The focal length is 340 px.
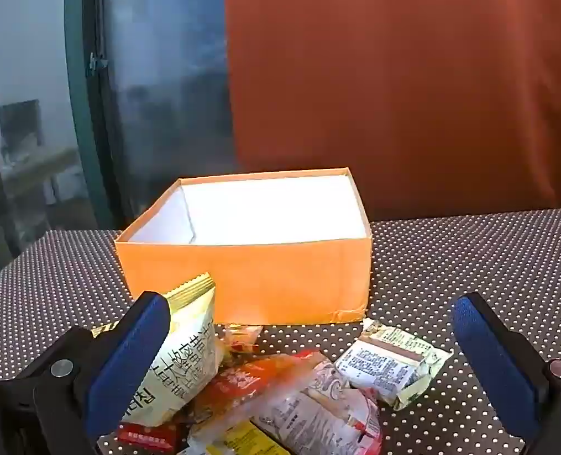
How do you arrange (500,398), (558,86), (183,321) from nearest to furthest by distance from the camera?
(500,398), (183,321), (558,86)

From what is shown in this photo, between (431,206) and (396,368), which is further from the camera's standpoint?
(431,206)

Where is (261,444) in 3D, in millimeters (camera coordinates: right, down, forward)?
(-17, 161, 214)

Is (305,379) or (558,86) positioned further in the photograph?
(558,86)

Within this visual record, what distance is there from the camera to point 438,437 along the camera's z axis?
22.3 cm

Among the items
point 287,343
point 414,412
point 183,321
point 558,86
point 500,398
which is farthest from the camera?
point 558,86

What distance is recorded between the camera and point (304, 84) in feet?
1.593

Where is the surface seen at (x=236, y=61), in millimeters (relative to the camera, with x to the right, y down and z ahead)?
(-71, -254, 477)

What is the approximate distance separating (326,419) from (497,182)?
0.522 meters

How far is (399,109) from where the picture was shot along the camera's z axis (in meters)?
0.489

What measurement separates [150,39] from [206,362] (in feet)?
2.289

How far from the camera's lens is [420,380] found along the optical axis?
10.42 inches

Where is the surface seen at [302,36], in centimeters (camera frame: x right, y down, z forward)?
(2.9, -28.4, 44.8)

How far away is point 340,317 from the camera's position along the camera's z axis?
14.33 inches

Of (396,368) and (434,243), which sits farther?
(434,243)

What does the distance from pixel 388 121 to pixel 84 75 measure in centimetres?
65.4

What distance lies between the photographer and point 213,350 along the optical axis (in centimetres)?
24.3

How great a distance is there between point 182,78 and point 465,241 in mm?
654

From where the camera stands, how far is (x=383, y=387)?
0.261 m

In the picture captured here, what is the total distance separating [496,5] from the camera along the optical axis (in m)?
0.380

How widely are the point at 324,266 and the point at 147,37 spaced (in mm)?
653

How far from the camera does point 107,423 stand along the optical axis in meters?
0.063

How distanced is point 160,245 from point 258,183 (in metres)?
0.234
